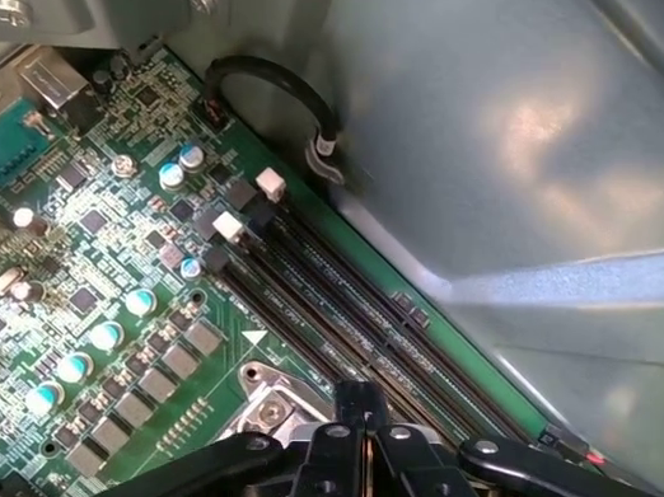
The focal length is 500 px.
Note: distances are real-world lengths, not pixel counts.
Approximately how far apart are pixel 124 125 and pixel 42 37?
0.056m

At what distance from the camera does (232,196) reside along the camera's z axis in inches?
6.80

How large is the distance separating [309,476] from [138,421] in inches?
3.62

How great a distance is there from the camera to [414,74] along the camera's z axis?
0.343 feet

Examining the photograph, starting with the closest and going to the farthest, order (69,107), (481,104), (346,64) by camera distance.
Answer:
(481,104), (346,64), (69,107)

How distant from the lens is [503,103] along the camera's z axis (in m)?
0.093

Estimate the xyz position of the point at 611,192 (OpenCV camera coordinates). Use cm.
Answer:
(5.0, -1.0, 9.1)

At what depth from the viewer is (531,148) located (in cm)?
9.6

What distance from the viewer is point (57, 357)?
158 millimetres

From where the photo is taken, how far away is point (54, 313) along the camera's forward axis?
16.0 cm

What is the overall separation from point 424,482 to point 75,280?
0.130m

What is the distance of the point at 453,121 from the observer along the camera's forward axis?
0.107 meters

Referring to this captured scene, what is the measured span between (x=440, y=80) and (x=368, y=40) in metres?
0.019

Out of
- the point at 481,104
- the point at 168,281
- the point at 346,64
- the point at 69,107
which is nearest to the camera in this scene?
the point at 481,104

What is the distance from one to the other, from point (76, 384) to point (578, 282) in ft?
0.494

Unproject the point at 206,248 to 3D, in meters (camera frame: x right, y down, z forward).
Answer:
(-0.044, 0.000, 0.173)

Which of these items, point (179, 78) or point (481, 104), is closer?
point (481, 104)

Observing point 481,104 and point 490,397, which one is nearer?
point 481,104

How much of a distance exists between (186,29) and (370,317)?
0.372ft

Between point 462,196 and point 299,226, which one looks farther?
point 299,226

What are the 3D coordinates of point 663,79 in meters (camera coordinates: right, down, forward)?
(0.043, -0.022, 0.067)

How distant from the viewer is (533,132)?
9.3cm

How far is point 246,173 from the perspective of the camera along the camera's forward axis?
180 mm
